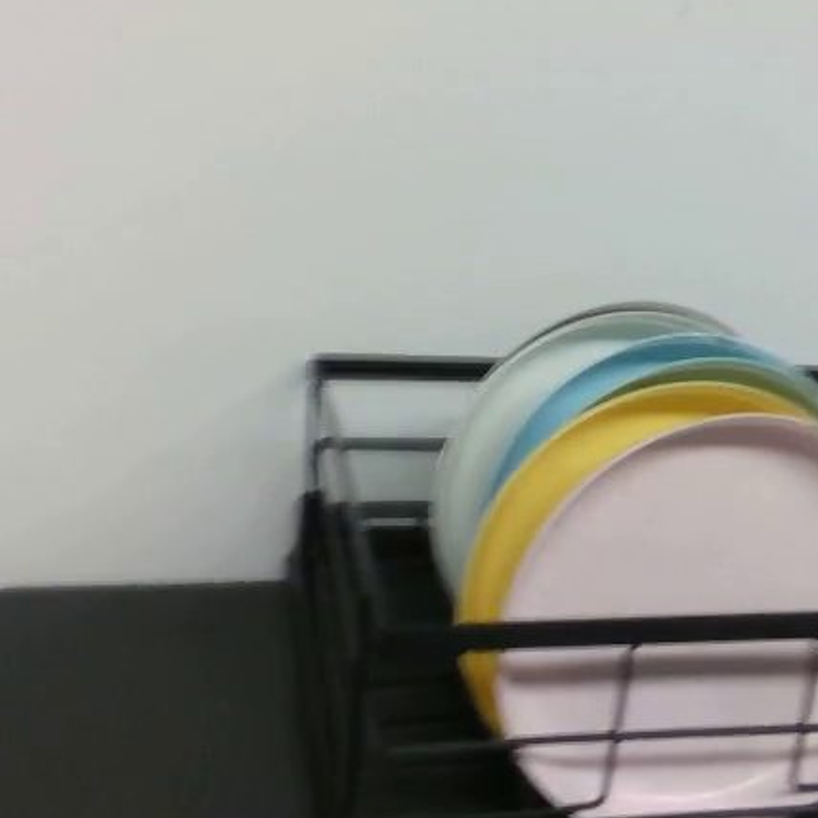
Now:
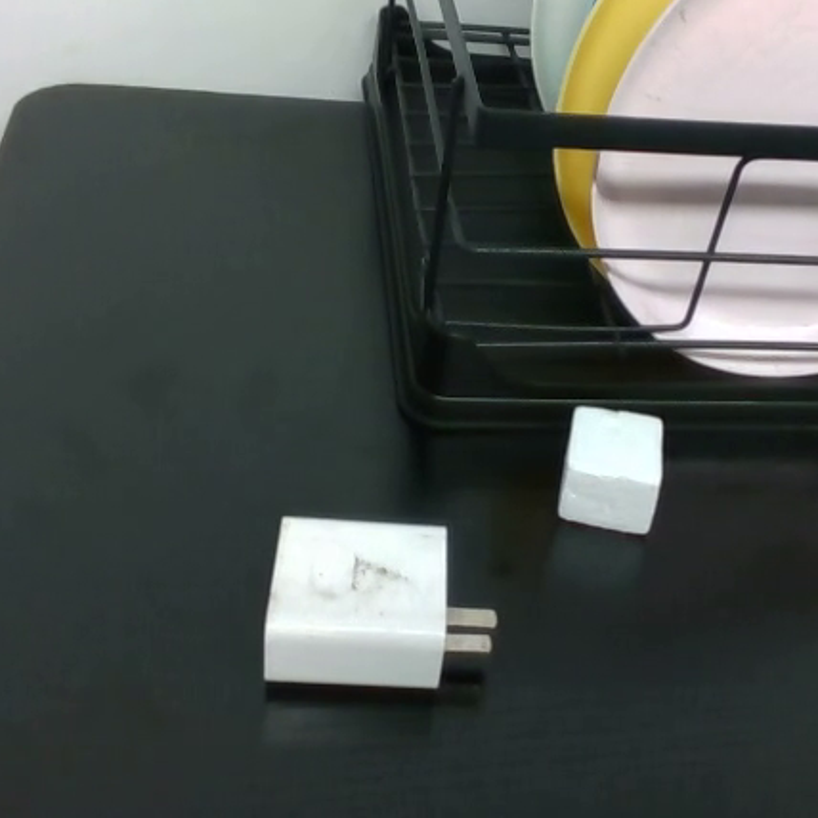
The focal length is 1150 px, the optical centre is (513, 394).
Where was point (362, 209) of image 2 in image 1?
[283, 695]
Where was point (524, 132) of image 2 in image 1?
[427, 643]
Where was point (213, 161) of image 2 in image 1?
[138, 658]
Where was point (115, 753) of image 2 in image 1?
out of view
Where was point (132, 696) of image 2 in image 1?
out of view
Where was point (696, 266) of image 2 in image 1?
[605, 743]
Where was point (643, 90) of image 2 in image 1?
[535, 585]
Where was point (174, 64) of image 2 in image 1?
[105, 560]
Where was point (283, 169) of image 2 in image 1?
[207, 659]
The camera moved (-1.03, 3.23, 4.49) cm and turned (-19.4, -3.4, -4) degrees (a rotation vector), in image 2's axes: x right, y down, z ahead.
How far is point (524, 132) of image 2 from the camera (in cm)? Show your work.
Same point in image 1: (427, 643)
Lens distortion: small
With the camera's turn undone = (427, 643) rotated by (19.4, 3.4, 4) degrees = (493, 245)
Shift in y = 245 - 132 = 113 px
Pixels from centre = 245 - 394 = -149 px
Depth = (focal length × move down - pixels from centre × move ahead) / shift = (1150 × 3.23 - (-149) × 4.49) / 113 = (3714.5 - (-669.01)) / 113 = 4383.51 / 113 = 38.8 cm
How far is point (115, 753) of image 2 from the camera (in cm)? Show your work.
Same point in image 1: out of view, so can't triangulate
Depth ≈ 32.8 cm
